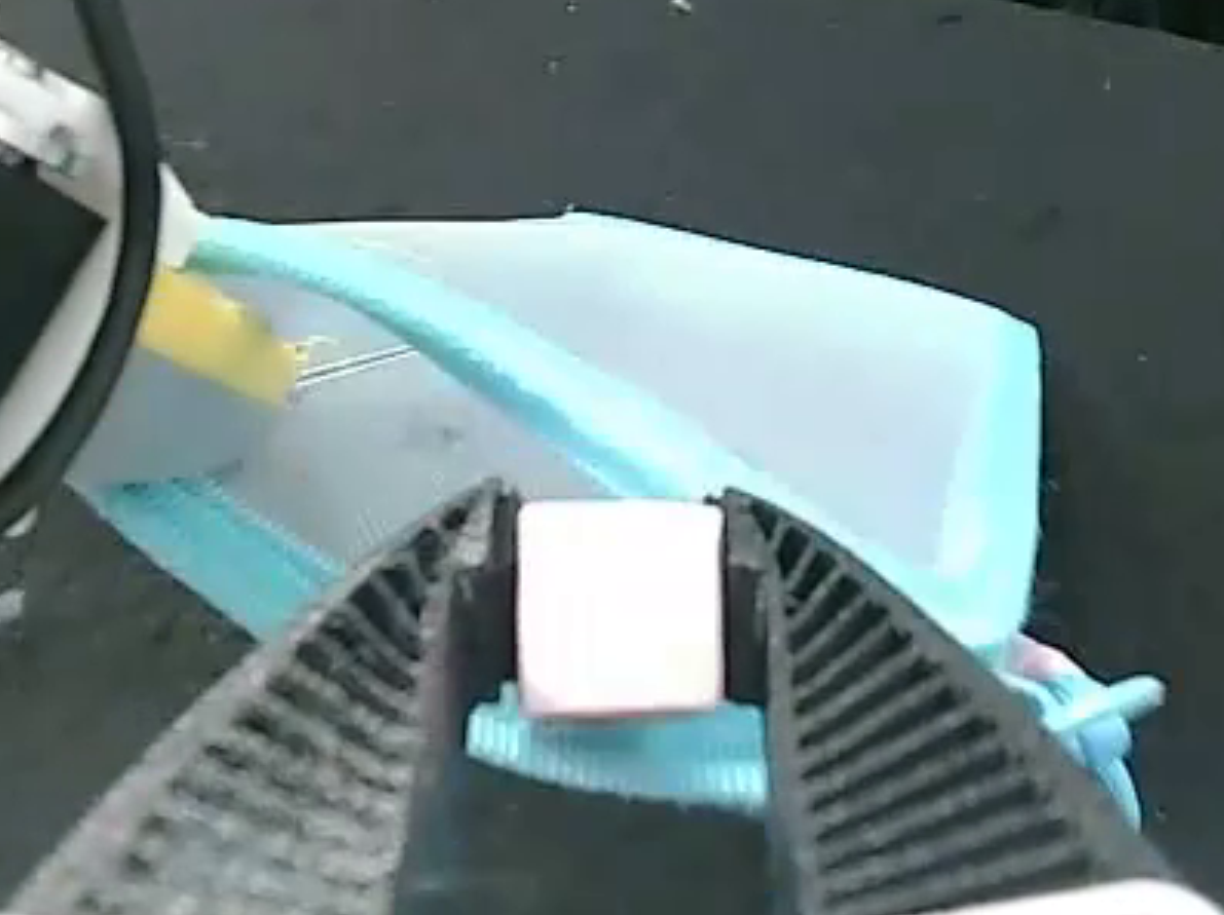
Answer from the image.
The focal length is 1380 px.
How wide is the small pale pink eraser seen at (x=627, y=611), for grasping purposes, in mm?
I'd say 18 millimetres.
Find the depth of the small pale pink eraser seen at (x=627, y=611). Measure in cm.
The small pale pink eraser seen at (x=627, y=611) sits about 12.5 centimetres away.
